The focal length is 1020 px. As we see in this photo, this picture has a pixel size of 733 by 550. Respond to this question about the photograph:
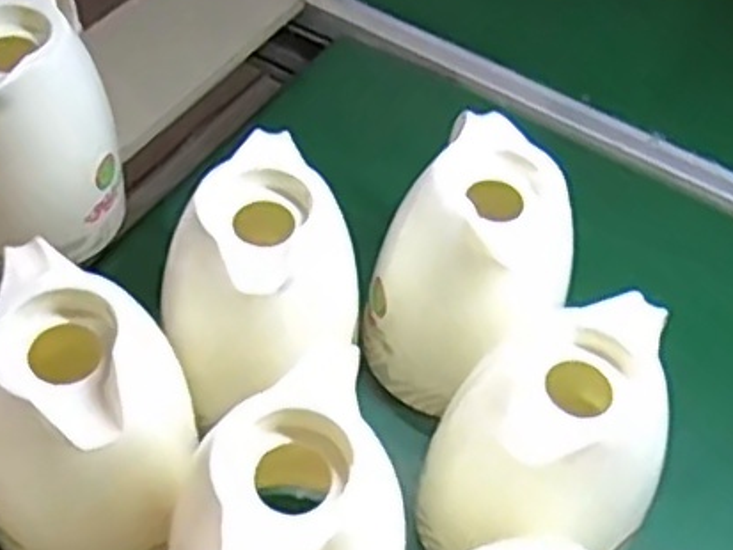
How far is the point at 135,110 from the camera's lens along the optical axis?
95.0 centimetres

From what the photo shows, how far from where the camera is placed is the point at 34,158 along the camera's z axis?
75.6 centimetres

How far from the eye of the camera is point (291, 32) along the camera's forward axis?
44.22 inches

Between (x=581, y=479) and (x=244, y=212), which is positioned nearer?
(x=581, y=479)

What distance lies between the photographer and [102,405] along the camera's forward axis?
57.6 centimetres

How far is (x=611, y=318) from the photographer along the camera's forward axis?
64.4 centimetres

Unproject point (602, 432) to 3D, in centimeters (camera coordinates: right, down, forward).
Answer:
(13.5, 9.0, 59.5)

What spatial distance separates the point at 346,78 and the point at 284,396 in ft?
1.776

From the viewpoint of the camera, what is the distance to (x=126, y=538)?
652 mm

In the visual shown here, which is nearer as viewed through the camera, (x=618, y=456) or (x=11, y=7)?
(x=618, y=456)

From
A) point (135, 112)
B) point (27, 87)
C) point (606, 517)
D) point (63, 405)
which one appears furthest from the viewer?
point (135, 112)

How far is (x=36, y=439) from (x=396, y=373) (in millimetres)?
300

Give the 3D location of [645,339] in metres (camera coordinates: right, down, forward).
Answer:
(0.172, 0.040, 0.642)

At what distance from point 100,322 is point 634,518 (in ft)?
1.154

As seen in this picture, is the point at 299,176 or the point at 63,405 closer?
the point at 63,405

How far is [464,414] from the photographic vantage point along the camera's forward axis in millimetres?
662

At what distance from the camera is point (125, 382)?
58.0cm

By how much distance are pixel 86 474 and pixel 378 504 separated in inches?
7.19

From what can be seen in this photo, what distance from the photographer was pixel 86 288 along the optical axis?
1.961 feet

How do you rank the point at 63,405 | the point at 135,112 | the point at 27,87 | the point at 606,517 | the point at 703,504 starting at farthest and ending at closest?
the point at 135,112 > the point at 703,504 > the point at 27,87 > the point at 606,517 > the point at 63,405

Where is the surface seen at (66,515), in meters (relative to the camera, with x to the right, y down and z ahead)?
(-0.187, 0.150, 0.635)

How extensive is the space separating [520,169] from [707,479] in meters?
0.288

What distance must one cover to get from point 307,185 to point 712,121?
2.251 ft
